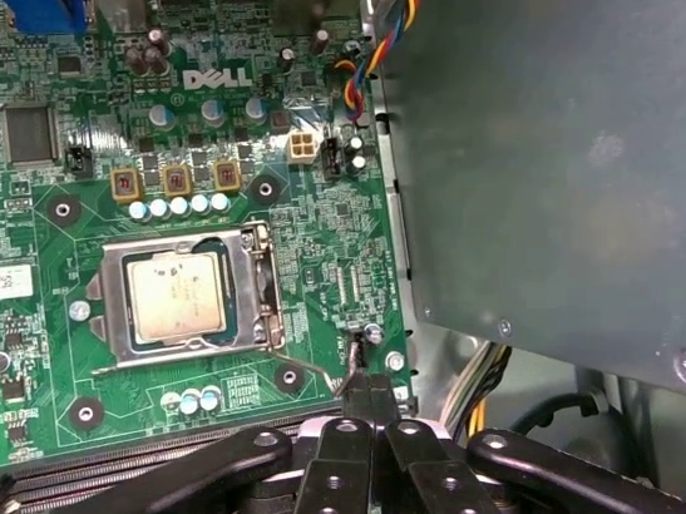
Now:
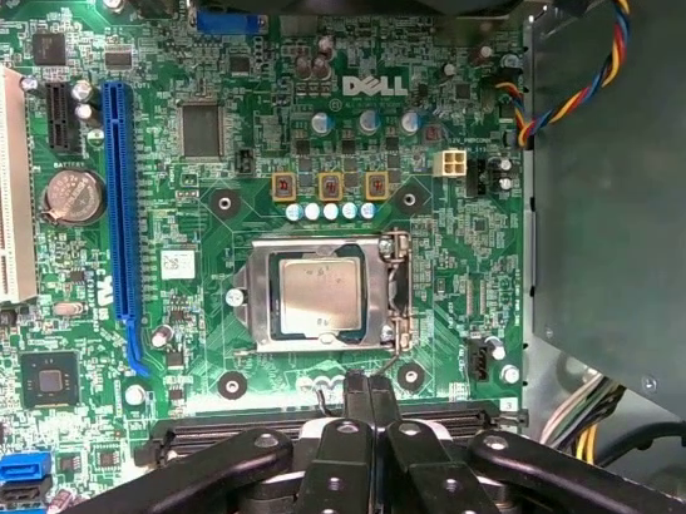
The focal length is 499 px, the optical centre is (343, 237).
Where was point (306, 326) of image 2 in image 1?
[164, 333]
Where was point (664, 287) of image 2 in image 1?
[500, 223]
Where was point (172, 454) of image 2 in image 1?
[14, 505]
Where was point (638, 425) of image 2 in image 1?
[537, 401]
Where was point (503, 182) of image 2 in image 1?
[356, 160]
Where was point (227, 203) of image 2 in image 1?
[66, 209]
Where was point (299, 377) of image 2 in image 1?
[164, 394]
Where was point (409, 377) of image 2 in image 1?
[287, 379]
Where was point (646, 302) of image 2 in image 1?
[490, 245]
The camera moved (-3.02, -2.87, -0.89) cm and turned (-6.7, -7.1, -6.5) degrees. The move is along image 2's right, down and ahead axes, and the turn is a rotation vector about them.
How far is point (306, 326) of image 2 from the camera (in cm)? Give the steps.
In image 1: (164, 333)
Lens distortion: small
With the camera's turn undone = (164, 333) rotated by (6.7, 7.1, 6.5) degrees = (227, 255)
Parallax in x = 227 − 306 = -79 px
Pixels from centre = 227 − 343 = -116 px
Depth = (focal length × move right − pixels from centre × move ahead) ÷ parallax = (499 × (-3.02) − (-116) × (-0.89)) ÷ (-79) = (-1506.98 − 103.24) ÷ (-79) = -1610.22 ÷ (-79) = 20.4 cm
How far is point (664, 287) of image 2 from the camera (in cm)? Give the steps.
In image 1: (500, 223)
Lens distortion: small
With the camera's turn undone = (500, 223) rotated by (6.7, 7.1, 6.5) degrees = (577, 185)
Parallax in y = 185 − 287 = -102 px
Pixels from centre = 185 − 237 = -52 px
Depth = (focal length × move down − pixels from centre × move ahead) ÷ parallax = (499 × (-2.87) − (-52) × (-0.89)) ÷ (-102) = (-1432.13 − 46.28) ÷ (-102) = -1478.41 ÷ (-102) = 14.5 cm
